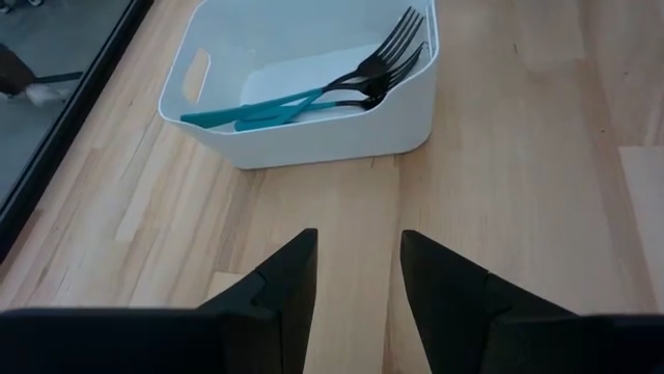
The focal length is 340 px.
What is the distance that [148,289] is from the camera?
0.872 feet

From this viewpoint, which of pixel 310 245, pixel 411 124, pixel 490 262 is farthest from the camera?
pixel 411 124

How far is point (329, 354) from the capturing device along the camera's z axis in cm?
20.6

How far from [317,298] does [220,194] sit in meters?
0.13

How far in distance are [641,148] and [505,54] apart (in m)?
0.12

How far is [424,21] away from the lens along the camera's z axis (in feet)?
0.87

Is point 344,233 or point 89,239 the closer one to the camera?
point 344,233

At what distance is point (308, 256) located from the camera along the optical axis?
8.4cm

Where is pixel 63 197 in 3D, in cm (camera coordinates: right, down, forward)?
(-28.4, 0.8, 35.0)

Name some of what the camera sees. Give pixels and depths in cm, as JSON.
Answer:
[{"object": "white tray", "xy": [312, 140], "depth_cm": 24.2}]

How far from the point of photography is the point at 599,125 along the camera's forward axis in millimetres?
223

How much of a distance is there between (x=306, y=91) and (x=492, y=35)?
0.17m

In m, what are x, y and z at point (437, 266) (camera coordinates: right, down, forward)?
(0.024, 0.018, 0.079)

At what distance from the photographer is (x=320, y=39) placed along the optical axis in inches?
12.50

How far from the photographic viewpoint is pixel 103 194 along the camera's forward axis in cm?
33.4

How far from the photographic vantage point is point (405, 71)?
0.891 feet

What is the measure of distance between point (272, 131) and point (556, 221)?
18.9 cm

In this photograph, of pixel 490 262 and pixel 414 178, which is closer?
pixel 490 262
